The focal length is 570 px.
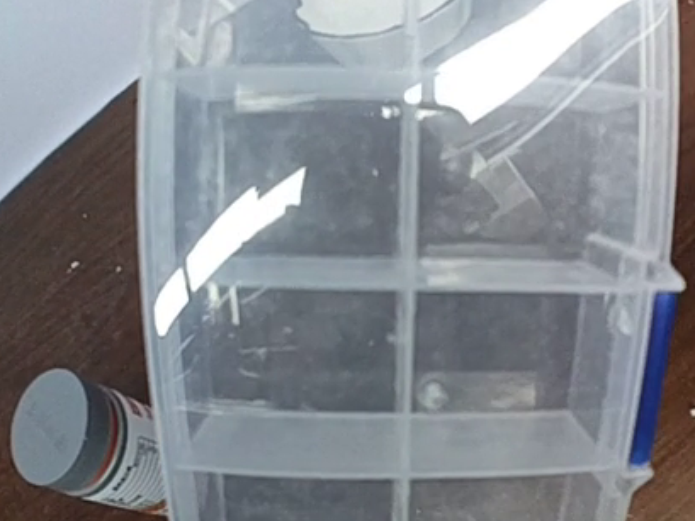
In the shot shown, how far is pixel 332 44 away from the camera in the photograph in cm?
6.5

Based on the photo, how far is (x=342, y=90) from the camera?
0.214 ft

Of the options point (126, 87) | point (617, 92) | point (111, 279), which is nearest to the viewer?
point (617, 92)

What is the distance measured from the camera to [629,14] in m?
0.06

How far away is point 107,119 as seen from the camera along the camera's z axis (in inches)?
20.22

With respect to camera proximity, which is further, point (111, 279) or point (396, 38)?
point (111, 279)

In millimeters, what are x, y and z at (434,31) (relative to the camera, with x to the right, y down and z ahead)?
(10, -27, 64)

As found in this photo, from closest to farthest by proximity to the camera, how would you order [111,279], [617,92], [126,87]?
[617,92] → [111,279] → [126,87]

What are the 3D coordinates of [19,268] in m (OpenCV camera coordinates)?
(-0.294, 0.005, 0.456)

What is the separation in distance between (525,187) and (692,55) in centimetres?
34.4

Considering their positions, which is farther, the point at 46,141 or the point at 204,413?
the point at 46,141

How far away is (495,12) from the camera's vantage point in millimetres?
63

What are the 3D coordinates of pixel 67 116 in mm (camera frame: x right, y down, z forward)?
(-294, -152, 540)

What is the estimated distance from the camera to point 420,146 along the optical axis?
0.216ft

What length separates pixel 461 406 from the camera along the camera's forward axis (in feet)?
0.23

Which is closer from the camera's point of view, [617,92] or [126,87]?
[617,92]

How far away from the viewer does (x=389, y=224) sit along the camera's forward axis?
0.222 ft

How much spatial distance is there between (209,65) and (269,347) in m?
0.04

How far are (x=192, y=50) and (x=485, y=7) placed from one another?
3.6 centimetres

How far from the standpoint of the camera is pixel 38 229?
18.60 inches

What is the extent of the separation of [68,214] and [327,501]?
464 mm

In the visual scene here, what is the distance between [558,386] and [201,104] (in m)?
0.06

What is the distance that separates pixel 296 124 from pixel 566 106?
0.107 feet
